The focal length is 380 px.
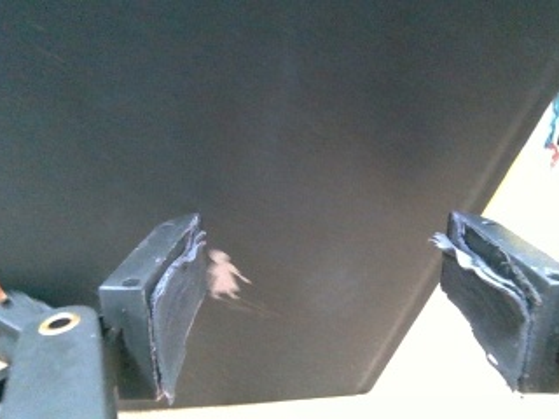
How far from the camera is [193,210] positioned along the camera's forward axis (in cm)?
12.5

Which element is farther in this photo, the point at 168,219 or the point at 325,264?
the point at 325,264

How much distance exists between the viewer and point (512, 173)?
27.6 cm

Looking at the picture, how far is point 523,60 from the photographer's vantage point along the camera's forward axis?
4.33 inches

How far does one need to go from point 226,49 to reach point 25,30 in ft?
0.16

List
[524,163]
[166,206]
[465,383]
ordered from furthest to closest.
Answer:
[524,163] → [465,383] → [166,206]

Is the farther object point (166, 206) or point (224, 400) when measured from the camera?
point (224, 400)

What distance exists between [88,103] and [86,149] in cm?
1.3

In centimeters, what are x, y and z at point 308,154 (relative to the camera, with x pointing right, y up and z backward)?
(0.9, 1.7, -12.0)

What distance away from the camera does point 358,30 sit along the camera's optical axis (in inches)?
3.98

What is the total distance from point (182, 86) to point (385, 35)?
0.188ft

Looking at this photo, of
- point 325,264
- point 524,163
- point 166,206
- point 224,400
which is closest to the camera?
point 166,206

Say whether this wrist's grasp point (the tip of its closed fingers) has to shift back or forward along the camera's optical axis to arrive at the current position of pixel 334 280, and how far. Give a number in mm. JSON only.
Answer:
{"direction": "forward", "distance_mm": 39}

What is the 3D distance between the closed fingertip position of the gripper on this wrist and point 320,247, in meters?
0.03

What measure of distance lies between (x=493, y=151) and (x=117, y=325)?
124mm

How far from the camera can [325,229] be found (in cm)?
13.6

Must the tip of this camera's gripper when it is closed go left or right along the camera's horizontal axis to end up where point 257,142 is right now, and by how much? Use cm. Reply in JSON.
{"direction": "left", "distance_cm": 1.9}

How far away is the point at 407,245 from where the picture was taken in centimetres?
14.5

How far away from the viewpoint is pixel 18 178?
109 millimetres

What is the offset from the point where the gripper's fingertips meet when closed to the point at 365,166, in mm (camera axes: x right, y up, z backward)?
(16, 21, -12)

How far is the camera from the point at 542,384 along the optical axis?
0.07 metres

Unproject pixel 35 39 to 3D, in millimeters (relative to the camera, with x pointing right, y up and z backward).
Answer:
(-60, 42, -95)

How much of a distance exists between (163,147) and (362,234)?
0.07m

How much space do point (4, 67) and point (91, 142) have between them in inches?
1.02

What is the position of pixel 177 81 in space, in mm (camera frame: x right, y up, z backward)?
(-28, 35, -104)

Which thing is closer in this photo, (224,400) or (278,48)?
(278,48)

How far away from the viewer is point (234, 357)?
16.9 cm
